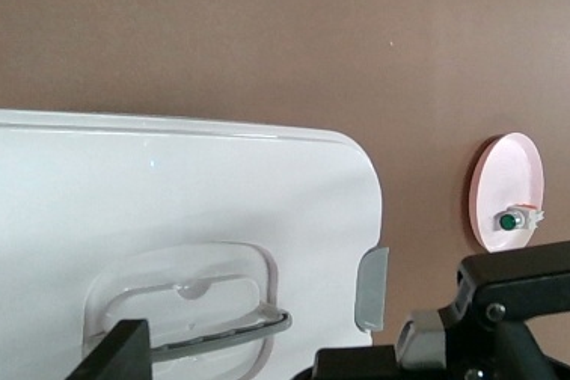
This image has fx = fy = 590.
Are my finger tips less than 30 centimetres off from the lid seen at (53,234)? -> Yes.
